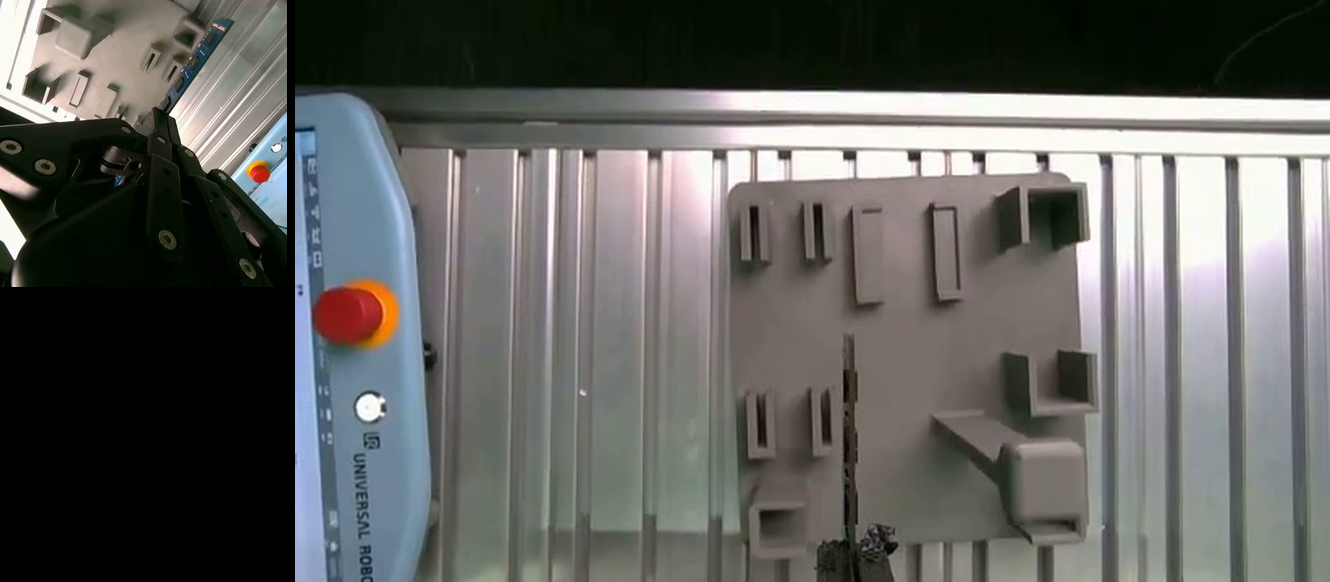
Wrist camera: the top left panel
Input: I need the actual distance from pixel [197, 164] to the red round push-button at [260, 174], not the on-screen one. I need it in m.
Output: approx 0.309 m
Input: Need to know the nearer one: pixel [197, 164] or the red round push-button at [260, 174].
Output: Pixel [197, 164] is nearer the lens.
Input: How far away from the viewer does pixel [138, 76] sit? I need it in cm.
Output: Pixel [138, 76] sits about 36.0 cm away.
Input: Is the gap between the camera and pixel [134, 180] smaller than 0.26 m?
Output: yes
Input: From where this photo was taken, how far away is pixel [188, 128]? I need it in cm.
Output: The depth is 41.1 cm.
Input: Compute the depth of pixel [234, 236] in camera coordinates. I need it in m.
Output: It's about 0.079 m away.
